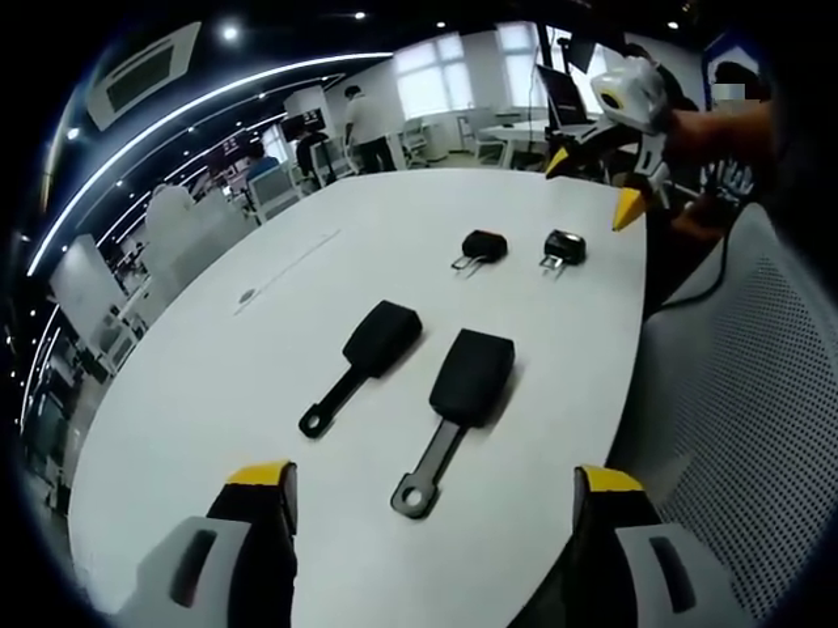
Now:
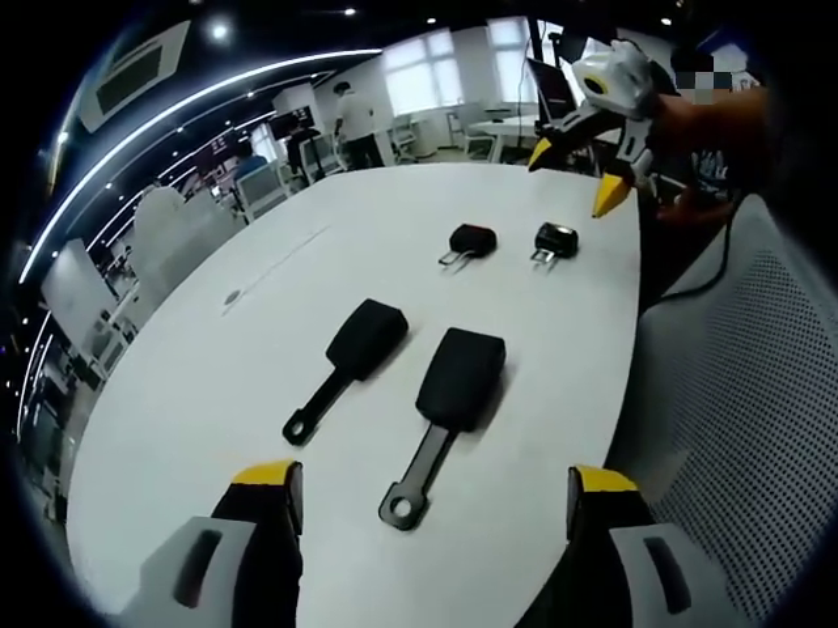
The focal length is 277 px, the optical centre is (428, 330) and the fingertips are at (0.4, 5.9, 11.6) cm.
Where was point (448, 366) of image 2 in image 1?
[460, 366]
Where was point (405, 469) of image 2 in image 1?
[417, 461]
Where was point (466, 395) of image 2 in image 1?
[477, 393]
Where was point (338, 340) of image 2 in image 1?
[354, 340]
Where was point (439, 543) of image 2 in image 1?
[448, 533]
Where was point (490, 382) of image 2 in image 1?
[499, 381]
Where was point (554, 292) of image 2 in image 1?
[562, 297]
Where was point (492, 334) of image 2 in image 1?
[503, 336]
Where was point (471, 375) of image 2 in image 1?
[482, 374]
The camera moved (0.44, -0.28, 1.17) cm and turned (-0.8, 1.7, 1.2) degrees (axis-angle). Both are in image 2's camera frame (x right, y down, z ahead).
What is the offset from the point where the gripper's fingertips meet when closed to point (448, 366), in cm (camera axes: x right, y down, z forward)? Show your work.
In image 1: (460, 366)
Lens distortion: small
Without the rotation = (460, 366) rotated by (0.8, -1.7, -1.2) degrees = (452, 361)
Parallax in y = 361 − 366 = -5 px, too small to triangulate
Depth by eye ≈ 19.5 cm
Right of the camera = (x − centre x) × depth / focal length = (448 − 428) × 19.5 / 277 = 1.4 cm
Down from the camera = (y − centre y) × depth / focal length = (366 − 330) × 19.5 / 277 = 2.5 cm
From the fingertips = (right, down, depth) − fingertips = (1.4, 2.5, 19.5) − (0.4, 5.9, 11.6) = (1.0, -3.4, 7.9) cm
Is that point where the fingertips would close? no
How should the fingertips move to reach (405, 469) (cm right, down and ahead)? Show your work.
In image 1: (417, 461)
Lens distortion: too large to triangulate
Depth by eye ≈ 17.7 cm
Right of the camera ≈ -1.6 cm
Down from the camera ≈ 9.7 cm
From the fingertips = (right, down, depth) − fingertips = (-1.6, 9.7, 17.7) − (0.4, 5.9, 11.6) = (-2.0, 3.8, 6.1) cm
Is that point where the fingertips would close? no
